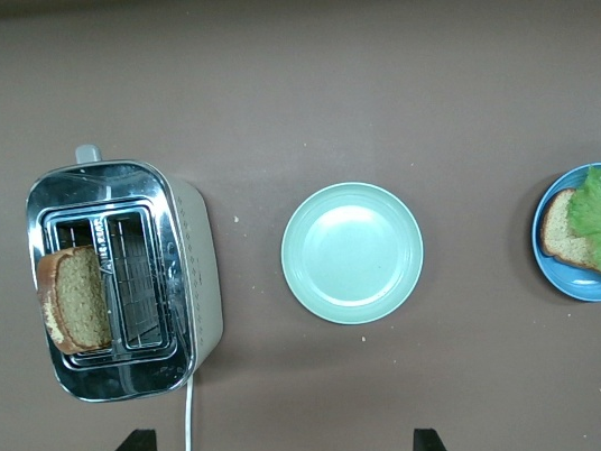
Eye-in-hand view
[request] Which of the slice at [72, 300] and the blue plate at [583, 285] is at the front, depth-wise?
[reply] slice
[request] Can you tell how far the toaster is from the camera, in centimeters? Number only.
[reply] 43.6
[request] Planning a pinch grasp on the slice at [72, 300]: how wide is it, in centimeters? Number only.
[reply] 6.2
